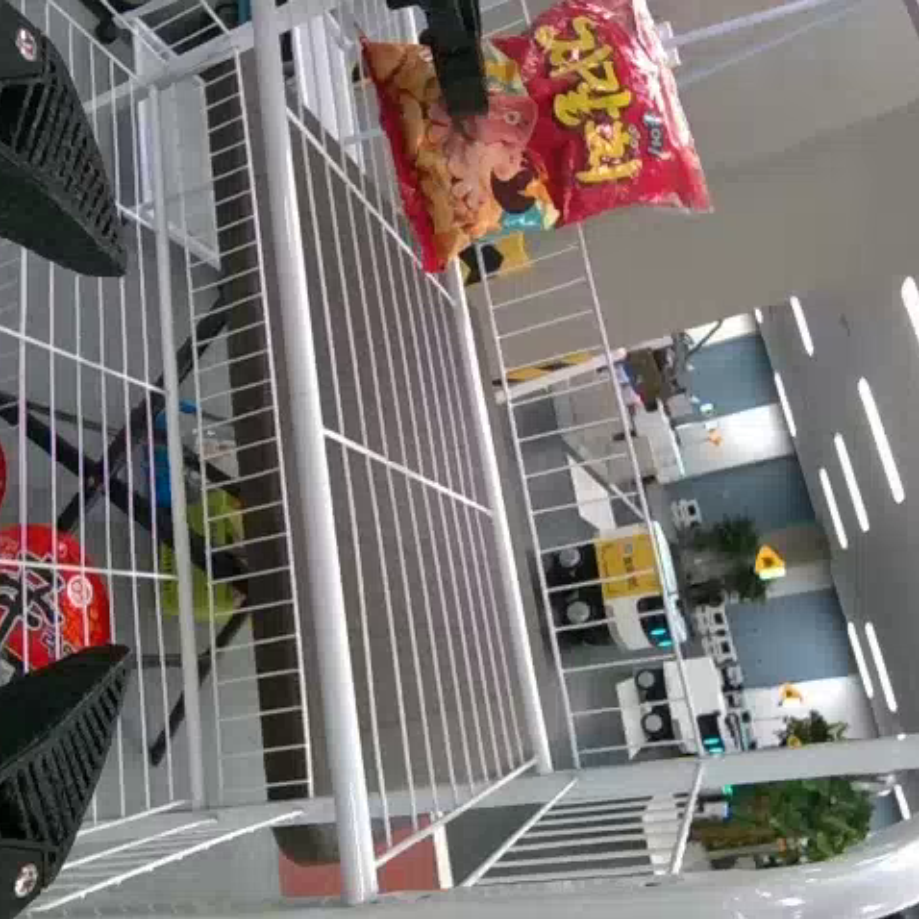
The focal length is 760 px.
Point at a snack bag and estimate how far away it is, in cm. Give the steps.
Position in the image: (595, 139)
Edges: (395, 158), (675, 95)
Size in pixels = √((675 - 395)² + (158 - 95)²) = 287 px
True size ≈ 19.9 cm
Distance from the camera = focal length · true size / size in pixels = 760 · 19.9 / 287 = 52.7 cm
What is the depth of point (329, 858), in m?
0.55
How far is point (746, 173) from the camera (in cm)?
157.8
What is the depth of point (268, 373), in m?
0.64
